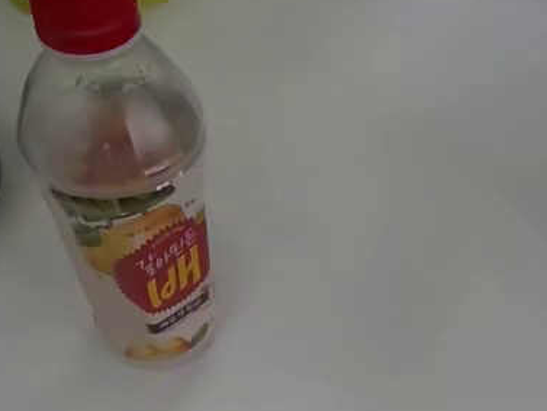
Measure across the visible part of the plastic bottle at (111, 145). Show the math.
True size ≈ 6.1 cm
Opposite edges: (38, 177), (200, 107)
Size in pixels = sqrt((200 - 38)^2 + (177 - 107)^2) = 176 px
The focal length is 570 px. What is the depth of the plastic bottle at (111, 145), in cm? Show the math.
Depth = focal length * true size / size in pixels = 570 * 6.1 / 176 = 19.8 cm
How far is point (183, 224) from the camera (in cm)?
23.1
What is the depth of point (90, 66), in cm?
17.3
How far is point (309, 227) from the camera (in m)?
0.375
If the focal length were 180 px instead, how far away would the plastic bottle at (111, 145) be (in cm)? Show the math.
Depth = focal length * true size / size in pixels = 180 * 6.1 / 176 = 6.2 cm
